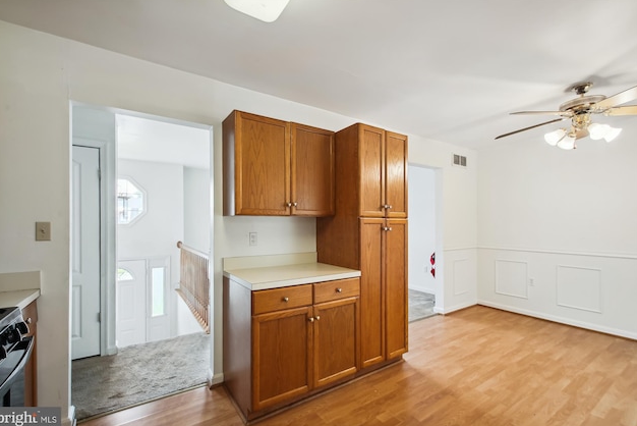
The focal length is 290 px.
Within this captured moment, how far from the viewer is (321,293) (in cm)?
217

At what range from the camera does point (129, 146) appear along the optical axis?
4.53m

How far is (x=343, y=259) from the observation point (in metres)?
2.58

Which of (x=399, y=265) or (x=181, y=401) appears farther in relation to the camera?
(x=399, y=265)

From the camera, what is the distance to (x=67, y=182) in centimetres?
187

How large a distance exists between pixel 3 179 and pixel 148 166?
450 cm

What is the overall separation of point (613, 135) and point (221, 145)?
323 cm

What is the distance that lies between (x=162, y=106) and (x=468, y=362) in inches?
136

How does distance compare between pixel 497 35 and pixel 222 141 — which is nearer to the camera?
pixel 497 35

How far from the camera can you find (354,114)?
3212mm

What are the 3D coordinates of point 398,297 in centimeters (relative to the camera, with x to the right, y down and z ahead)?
(74, 78, 271)

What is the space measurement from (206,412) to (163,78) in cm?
243

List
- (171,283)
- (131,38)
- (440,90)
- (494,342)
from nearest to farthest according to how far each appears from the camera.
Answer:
1. (131,38)
2. (440,90)
3. (494,342)
4. (171,283)

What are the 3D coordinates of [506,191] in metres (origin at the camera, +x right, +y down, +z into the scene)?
(2.86, -0.33, 4.44)

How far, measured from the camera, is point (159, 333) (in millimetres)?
5970

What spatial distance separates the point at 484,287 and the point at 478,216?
3.75 feet

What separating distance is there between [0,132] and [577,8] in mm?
3373

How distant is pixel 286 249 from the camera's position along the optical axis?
2.75 metres

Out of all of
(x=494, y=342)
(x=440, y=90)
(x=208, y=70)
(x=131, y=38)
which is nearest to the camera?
(x=131, y=38)

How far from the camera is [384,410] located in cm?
206

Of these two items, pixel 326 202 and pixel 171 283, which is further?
pixel 171 283

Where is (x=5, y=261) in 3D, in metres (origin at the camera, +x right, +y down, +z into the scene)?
(-1.86, 0.29, 1.71)

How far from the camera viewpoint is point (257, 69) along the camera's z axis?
87.9 inches
